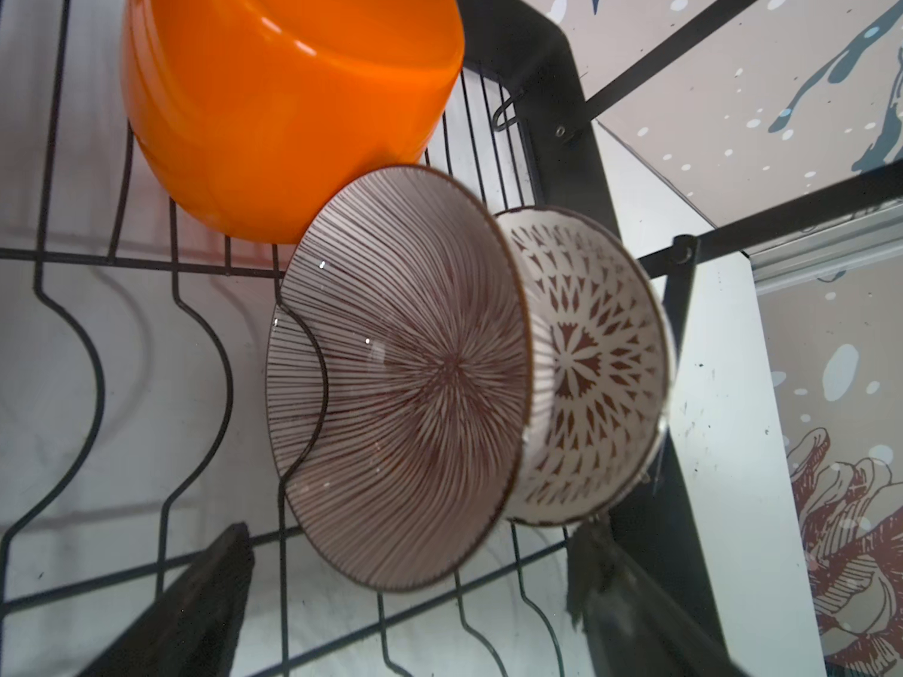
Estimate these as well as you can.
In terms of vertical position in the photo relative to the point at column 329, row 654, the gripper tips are further up.
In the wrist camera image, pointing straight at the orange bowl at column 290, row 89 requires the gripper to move up.
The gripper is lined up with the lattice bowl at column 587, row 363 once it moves 0.064 meters to the right and 0.007 meters up.
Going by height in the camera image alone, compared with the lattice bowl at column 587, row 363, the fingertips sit lower.
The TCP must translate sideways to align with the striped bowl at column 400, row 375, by 0.003 meters to the left.
